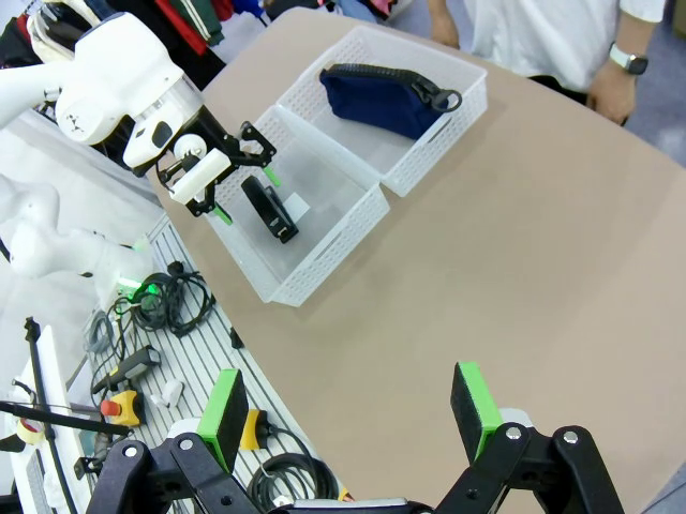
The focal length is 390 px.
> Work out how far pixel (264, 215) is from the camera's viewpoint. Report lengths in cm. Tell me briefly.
Measured from the camera, pixel (264, 215) is 58.3cm away.
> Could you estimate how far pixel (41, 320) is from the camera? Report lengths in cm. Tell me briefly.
The camera is separated from pixel (41, 320) by 165.4cm.
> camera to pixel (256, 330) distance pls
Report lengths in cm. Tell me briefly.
Pixel (256, 330) has a depth from the camera of 57.1cm.
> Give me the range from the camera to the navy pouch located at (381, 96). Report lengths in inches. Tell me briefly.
In this image, the depth of the navy pouch located at (381, 96) is roughly 20.8in.
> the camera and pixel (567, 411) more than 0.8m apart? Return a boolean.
False
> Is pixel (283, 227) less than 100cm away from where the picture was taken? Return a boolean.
True
